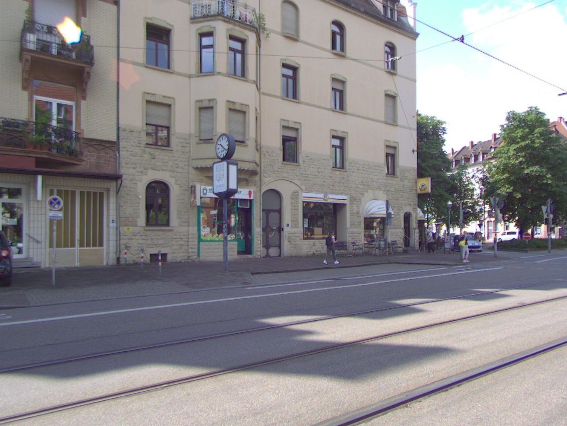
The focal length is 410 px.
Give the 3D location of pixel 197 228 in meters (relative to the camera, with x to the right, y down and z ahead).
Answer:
(-4.09, 0.74, 19.27)

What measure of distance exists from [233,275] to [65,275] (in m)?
5.47

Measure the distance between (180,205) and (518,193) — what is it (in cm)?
3934

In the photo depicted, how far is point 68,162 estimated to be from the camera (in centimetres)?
1606

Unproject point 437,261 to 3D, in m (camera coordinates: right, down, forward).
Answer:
(8.02, 2.42, 21.61)

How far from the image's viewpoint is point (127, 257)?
681 inches

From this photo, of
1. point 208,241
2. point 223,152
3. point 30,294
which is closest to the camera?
point 30,294

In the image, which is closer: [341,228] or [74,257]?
[74,257]

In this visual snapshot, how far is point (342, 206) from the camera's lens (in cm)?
2572

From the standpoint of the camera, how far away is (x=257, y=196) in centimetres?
2149

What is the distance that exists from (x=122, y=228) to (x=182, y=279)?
5.65 meters

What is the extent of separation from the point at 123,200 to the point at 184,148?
3.72 m

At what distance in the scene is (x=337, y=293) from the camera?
1015 cm

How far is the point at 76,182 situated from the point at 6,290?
689 centimetres

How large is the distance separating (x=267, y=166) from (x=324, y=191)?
4.33 meters

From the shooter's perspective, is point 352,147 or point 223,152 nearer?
point 223,152

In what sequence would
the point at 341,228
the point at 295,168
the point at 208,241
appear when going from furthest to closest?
1. the point at 341,228
2. the point at 295,168
3. the point at 208,241

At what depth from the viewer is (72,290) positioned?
10776 millimetres

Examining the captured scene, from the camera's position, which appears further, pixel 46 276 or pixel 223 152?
pixel 223 152

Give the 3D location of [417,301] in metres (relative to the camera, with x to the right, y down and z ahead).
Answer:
(2.76, 1.76, 8.50)

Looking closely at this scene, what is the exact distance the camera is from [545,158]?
4159cm

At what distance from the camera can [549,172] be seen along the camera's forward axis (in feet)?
137

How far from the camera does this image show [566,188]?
4326cm
